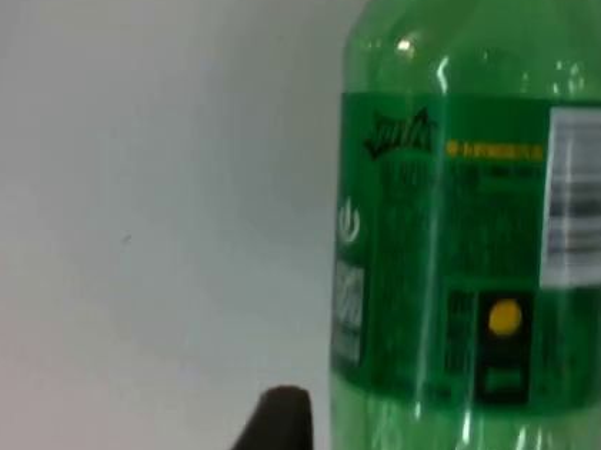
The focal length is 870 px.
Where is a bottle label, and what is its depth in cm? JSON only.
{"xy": [477, 206], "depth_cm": 16.0}
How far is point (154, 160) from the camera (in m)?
0.223
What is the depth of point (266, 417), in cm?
10.6
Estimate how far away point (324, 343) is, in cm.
22.6
